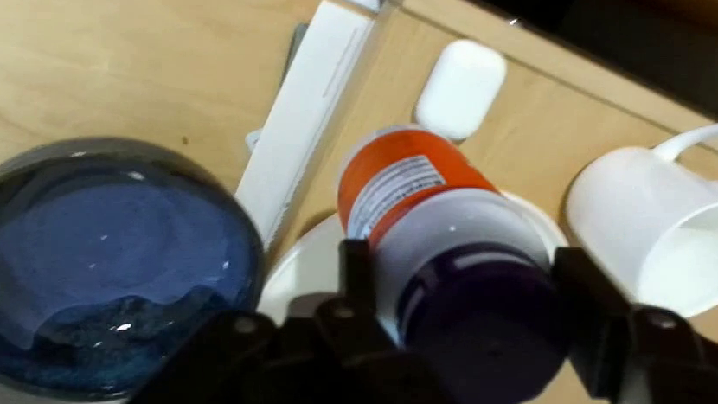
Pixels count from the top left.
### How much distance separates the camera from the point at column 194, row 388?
98 millimeters

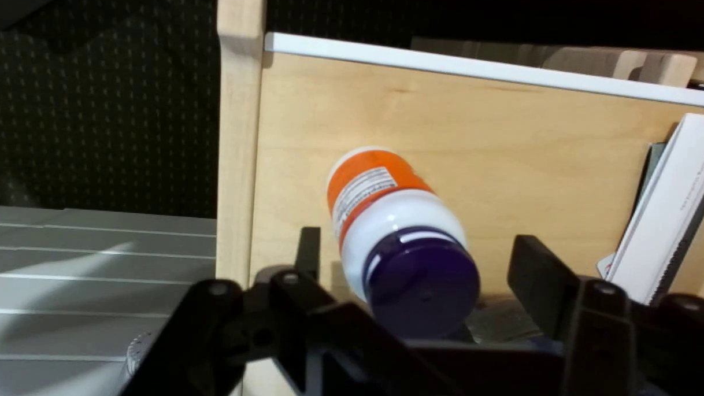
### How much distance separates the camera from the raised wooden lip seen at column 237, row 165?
236 millimeters

